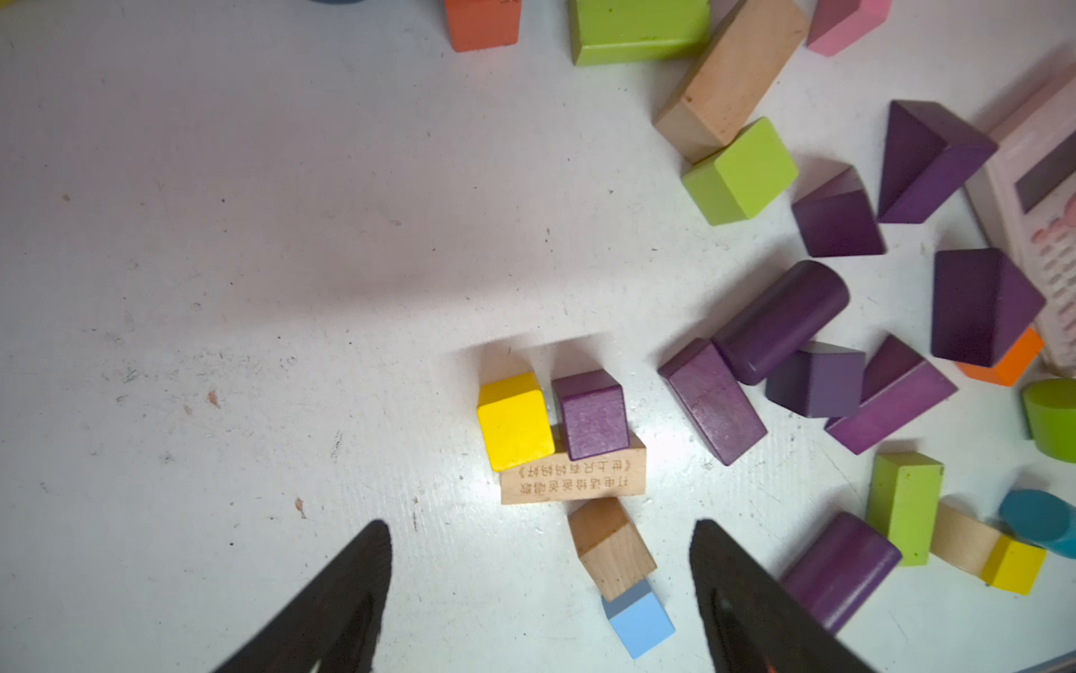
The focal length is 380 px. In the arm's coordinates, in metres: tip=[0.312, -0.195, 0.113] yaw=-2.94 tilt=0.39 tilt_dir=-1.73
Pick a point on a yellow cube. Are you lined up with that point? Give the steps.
Yellow cube: at (513, 419)
Where the gripper would land: (517, 437)
Offset right in the picture ≈ -0.002 m
Offset up in the picture ≈ 0.007 m
Picture right, in the arm's axes = (cos(yaw), sin(yaw)) = (cos(-2.94), sin(-2.94)) = (-0.980, -0.200)
Picture up, in the arm's axes = (-sin(yaw), cos(yaw)) = (0.200, -0.980)
Move = offset right * picture right + offset up * picture up = -0.002 * (-0.980, -0.200) + 0.007 * (0.200, -0.980) = (0.003, -0.006) m
New position = tip + move = (0.312, -0.195) + (0.003, -0.006) = (0.315, -0.201) m
Distance to move = sqrt(0.003^2 + (-0.006)^2) = 0.007 m
Lined up (within 0.02 m)? 0.007 < 0.02, so yes
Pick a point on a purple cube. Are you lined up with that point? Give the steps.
Purple cube: at (696, 372)
Where the gripper would land: (517, 437)
Offset right in the picture ≈ 0.090 m
Offset up in the picture ≈ 0.020 m
Picture right, in the arm's axes = (cos(yaw), sin(yaw)) = (cos(-2.94), sin(-2.94)) = (-0.980, -0.200)
Picture up, in the arm's axes = (-sin(yaw), cos(yaw)) = (0.200, -0.980)
Move = offset right * picture right + offset up * picture up = 0.090 * (-0.980, -0.200) + 0.020 * (0.200, -0.980) = (-0.084, -0.038) m
New position = tip + move = (0.312, -0.195) + (-0.084, -0.038) = (0.228, -0.233) m
Distance to move = sqrt((-0.084)^2 + (-0.038)^2) = 0.092 m
Lined up (within 0.02 m)? 0.092 >= 0.02, so no
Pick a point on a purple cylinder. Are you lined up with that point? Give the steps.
Purple cylinder: at (805, 300)
Where the gripper would land: (517, 437)
Offset right in the picture ≈ 0.134 m
Offset up in the picture ≈ 0.053 m
Picture right, in the arm's axes = (cos(yaw), sin(yaw)) = (cos(-2.94), sin(-2.94)) = (-0.980, -0.200)
Picture up, in the arm's axes = (-sin(yaw), cos(yaw)) = (0.200, -0.980)
Move = offset right * picture right + offset up * picture up = 0.134 * (-0.980, -0.200) + 0.053 * (0.200, -0.980) = (-0.121, -0.079) m
New position = tip + move = (0.312, -0.195) + (-0.121, -0.079) = (0.191, -0.274) m
Distance to move = sqrt((-0.121)^2 + (-0.079)^2) = 0.145 m
Lined up (within 0.02 m)? 0.145 >= 0.02, so no
